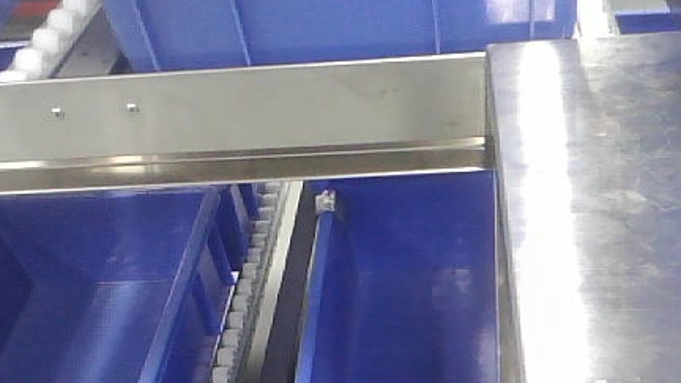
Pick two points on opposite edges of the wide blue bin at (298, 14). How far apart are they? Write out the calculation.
True size ≈ 31.3 cm
Endpoints: (109, 14), (576, 14)
Size in the image = 576 − 109 = 467 px
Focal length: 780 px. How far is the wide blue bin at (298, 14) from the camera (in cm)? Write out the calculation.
Depth = focal length × true size ÷ size in the image = 780 × 31.3 ÷ 467 = 52.3 cm
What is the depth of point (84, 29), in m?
0.658
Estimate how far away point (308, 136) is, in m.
0.578
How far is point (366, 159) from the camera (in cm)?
59.5
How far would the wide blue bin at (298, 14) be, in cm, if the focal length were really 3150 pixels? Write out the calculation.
Depth = focal length × true size ÷ size in the image = 3150 × 31.3 ÷ 467 = 211.1 cm
